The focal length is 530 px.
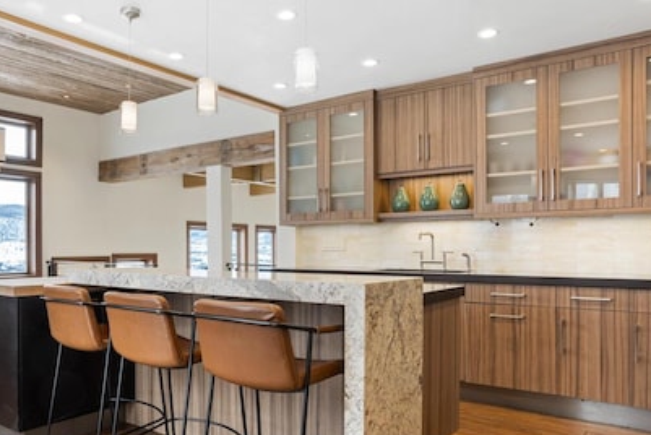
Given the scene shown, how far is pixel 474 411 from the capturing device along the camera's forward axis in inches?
145

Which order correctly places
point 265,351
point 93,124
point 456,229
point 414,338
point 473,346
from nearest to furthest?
point 265,351
point 414,338
point 473,346
point 456,229
point 93,124

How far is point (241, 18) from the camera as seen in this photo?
11.1 feet

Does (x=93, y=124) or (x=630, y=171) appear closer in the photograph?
(x=630, y=171)

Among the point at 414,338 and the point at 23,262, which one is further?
the point at 23,262

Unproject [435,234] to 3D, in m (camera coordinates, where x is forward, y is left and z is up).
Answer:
(4.86, -0.97, -0.16)

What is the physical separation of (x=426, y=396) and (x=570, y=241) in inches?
93.0

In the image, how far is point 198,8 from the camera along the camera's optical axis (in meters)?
3.24

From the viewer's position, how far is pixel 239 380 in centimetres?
182

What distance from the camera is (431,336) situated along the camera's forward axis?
2458mm

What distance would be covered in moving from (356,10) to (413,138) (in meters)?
1.63

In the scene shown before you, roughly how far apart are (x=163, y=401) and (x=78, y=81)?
15.3ft

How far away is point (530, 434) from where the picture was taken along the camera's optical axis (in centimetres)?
323

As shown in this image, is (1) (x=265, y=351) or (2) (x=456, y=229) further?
(2) (x=456, y=229)

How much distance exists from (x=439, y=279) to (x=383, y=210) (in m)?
1.18

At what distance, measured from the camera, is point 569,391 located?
353 centimetres

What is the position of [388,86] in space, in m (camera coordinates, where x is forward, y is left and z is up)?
(4.85, -0.54, 1.14)

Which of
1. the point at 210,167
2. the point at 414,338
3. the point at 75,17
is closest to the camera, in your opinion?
the point at 414,338

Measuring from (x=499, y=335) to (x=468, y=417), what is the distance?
62 centimetres

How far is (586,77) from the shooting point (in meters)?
4.02

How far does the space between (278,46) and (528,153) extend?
6.71 feet

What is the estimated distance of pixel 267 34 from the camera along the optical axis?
3653 mm

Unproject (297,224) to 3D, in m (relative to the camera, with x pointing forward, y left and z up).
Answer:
(5.35, 0.30, -0.08)
